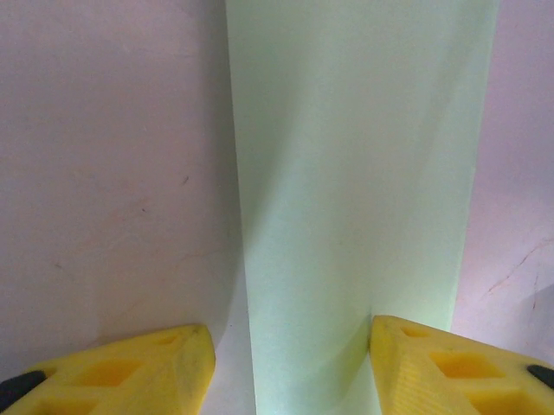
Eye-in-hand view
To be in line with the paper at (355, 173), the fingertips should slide 2.0 cm right.
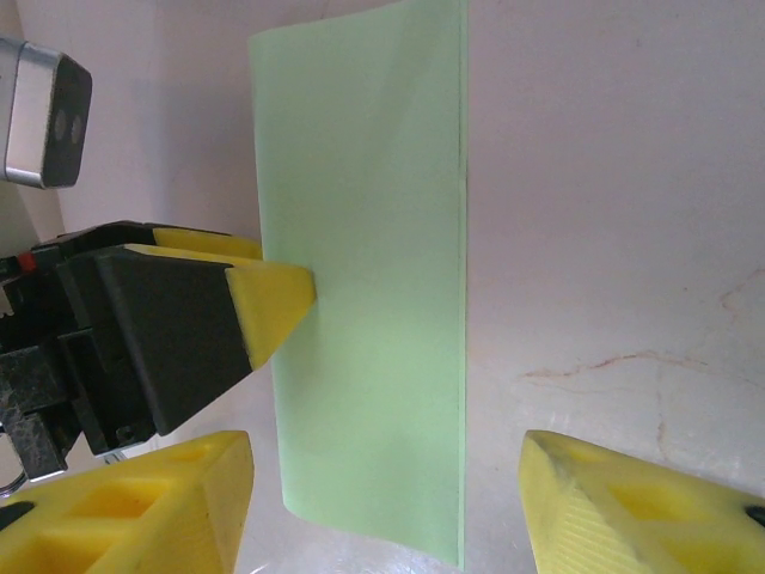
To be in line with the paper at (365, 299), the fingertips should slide 0.8 cm left.
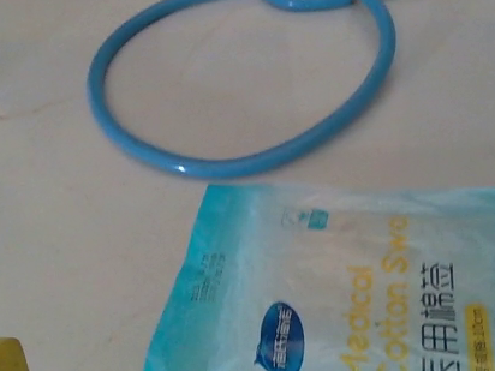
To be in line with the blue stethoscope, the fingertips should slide 6.3 cm right.
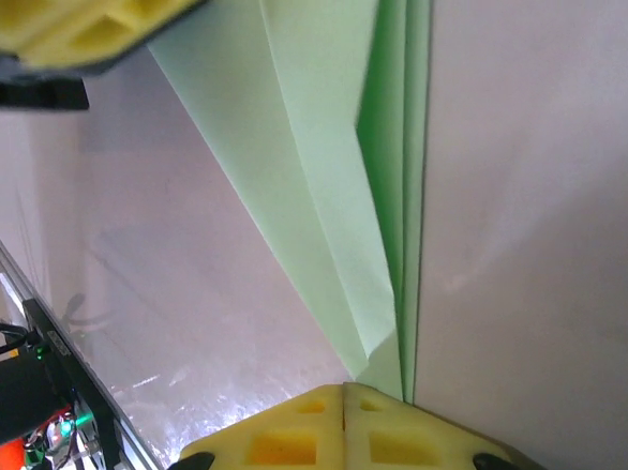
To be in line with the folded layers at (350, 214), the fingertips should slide 0.1 cm right.
